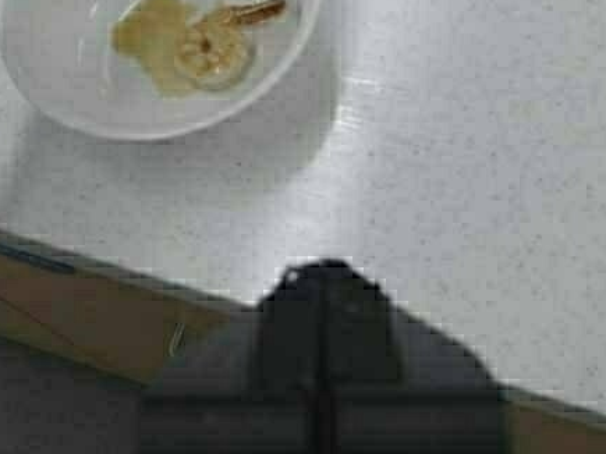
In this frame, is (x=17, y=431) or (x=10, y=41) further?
(x=17, y=431)

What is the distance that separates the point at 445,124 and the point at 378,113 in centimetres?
3.1

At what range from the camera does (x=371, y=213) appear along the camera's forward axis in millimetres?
391

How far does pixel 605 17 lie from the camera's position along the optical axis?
406 mm

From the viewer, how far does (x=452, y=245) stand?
1.251ft

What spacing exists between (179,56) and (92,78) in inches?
1.59

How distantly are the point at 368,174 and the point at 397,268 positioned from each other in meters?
0.045

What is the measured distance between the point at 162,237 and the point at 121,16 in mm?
109

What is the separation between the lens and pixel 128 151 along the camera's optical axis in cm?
41.7

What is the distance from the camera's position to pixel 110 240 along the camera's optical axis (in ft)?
1.331

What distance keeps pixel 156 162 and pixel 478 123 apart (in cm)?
14.7

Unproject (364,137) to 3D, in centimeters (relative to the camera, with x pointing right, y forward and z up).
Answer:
(2.8, 40.2, 4.0)

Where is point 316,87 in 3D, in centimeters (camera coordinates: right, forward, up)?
(0.6, 41.3, 6.5)

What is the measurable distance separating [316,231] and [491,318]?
84 mm

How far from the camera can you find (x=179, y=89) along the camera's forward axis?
16.19 inches

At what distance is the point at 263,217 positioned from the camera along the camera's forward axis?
39.8 cm

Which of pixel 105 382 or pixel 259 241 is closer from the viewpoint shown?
pixel 259 241

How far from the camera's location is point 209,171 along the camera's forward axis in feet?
1.338

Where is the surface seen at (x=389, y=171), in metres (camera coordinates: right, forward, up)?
(0.038, 0.395, 0.024)

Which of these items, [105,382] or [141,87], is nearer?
[141,87]

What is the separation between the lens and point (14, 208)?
417 mm
